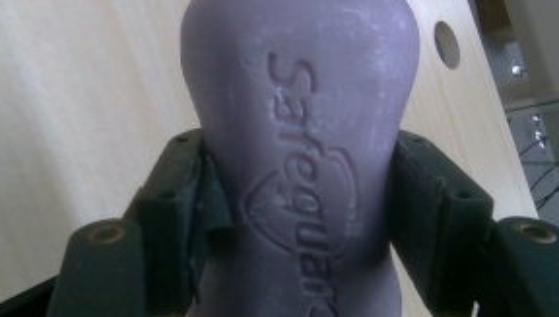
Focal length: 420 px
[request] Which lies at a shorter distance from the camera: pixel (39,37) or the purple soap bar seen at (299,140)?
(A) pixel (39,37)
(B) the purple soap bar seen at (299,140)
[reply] (B) the purple soap bar seen at (299,140)
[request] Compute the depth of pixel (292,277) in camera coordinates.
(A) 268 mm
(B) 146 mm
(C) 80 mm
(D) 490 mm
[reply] (C) 80 mm
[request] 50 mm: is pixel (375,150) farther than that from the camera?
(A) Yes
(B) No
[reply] (A) Yes
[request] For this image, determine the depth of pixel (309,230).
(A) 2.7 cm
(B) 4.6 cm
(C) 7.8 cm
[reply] (C) 7.8 cm
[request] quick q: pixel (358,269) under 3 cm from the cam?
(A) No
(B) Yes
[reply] (A) No
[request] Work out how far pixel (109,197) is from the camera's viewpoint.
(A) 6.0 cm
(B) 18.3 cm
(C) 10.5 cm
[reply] (B) 18.3 cm
